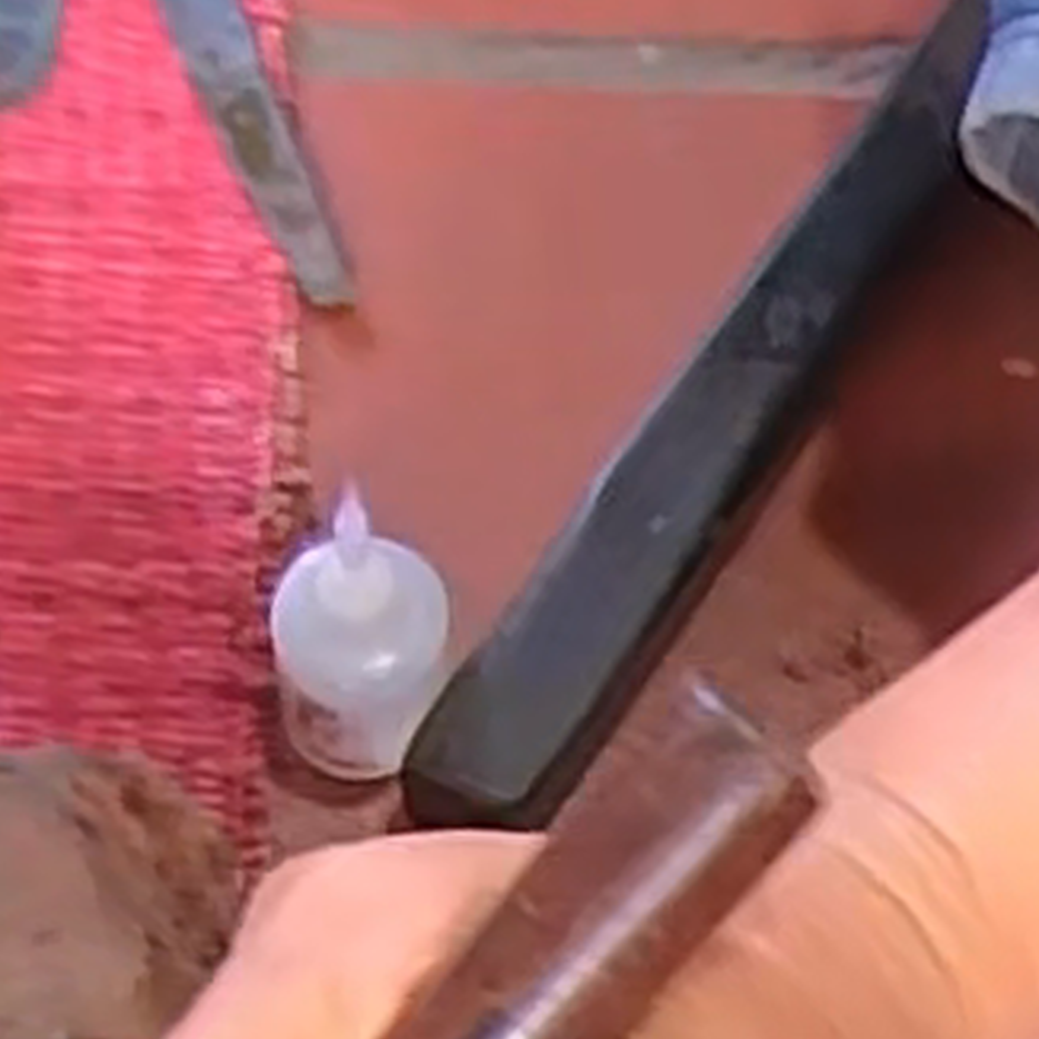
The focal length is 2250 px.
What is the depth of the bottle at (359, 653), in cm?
45.5
